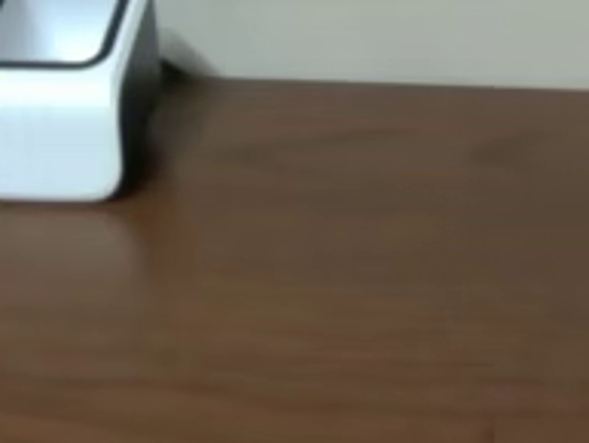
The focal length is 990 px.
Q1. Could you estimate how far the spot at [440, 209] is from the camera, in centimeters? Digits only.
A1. 47.8

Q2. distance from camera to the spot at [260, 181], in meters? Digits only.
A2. 0.512

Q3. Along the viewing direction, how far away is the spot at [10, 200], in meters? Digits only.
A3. 0.506

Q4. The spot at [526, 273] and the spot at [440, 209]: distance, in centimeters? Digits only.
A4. 6.6

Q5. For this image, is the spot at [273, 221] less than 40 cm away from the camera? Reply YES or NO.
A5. NO

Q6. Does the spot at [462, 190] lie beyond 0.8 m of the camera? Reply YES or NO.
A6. NO

